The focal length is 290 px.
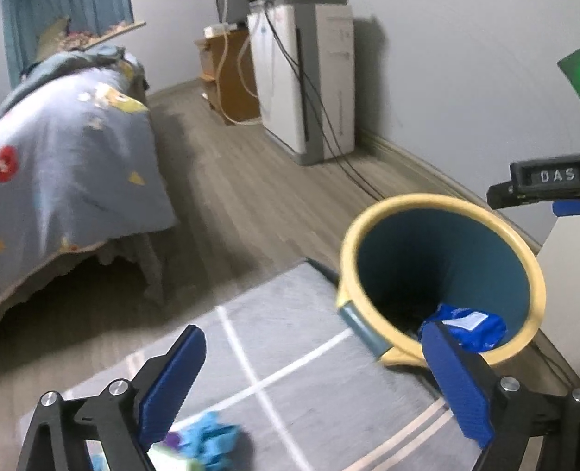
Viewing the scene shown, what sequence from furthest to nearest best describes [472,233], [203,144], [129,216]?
[203,144]
[129,216]
[472,233]

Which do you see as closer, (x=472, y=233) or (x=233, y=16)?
(x=472, y=233)

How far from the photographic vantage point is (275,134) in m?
1.110

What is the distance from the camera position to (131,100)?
0.450 meters

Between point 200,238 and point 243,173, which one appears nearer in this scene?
point 200,238

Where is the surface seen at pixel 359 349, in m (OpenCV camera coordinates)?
(0.068, 0.114, 0.262)

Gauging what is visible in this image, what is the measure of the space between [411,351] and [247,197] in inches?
29.75

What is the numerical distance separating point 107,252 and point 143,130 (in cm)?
27.9

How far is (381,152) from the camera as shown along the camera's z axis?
97.1 centimetres

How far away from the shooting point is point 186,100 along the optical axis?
2113 millimetres

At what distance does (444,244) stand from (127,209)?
1.883ft

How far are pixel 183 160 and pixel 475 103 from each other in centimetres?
113.1

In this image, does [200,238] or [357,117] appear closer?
[200,238]

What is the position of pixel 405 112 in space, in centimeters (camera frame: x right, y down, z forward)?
(35.6, -39.5, 79.3)

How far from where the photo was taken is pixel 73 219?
428 mm

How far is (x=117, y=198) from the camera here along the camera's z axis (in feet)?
1.557

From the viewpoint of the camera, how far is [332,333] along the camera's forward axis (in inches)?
11.04

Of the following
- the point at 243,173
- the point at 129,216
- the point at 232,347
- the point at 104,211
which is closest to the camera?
the point at 232,347

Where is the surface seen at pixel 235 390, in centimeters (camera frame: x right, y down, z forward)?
(-5.7, 15.2, 25.0)

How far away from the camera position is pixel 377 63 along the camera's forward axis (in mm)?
795

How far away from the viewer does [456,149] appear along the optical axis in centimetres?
67.2

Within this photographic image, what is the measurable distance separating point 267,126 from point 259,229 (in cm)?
60.1

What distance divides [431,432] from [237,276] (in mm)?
544
